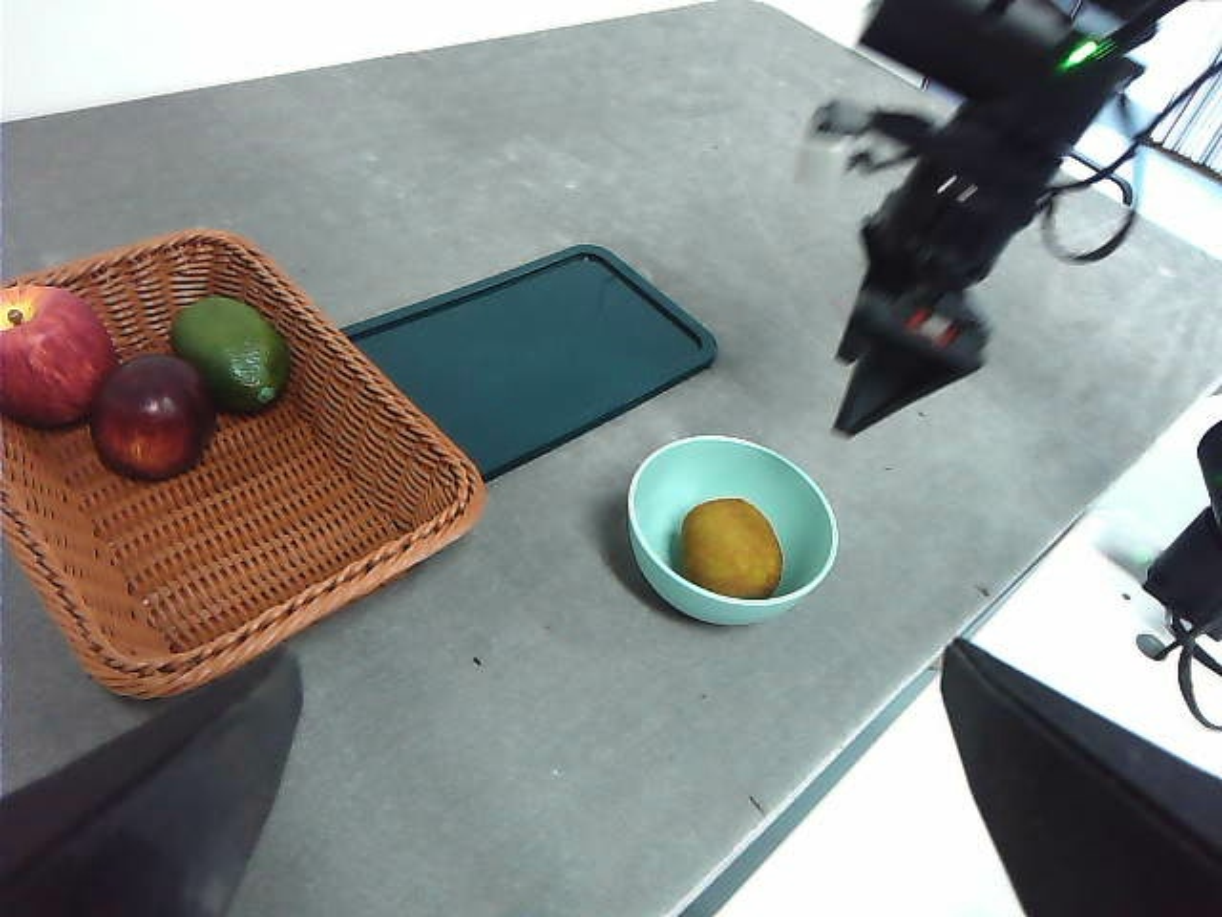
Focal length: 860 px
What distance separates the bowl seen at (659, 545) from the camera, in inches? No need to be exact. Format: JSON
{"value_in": 20}
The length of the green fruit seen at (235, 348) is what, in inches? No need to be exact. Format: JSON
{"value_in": 3}
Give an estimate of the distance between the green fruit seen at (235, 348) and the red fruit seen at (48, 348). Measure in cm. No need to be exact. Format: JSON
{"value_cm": 9}
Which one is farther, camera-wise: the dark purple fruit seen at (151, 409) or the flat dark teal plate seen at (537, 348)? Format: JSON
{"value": "flat dark teal plate"}
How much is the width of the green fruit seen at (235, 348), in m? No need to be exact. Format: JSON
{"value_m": 0.05}
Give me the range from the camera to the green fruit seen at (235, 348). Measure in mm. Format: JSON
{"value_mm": 496}
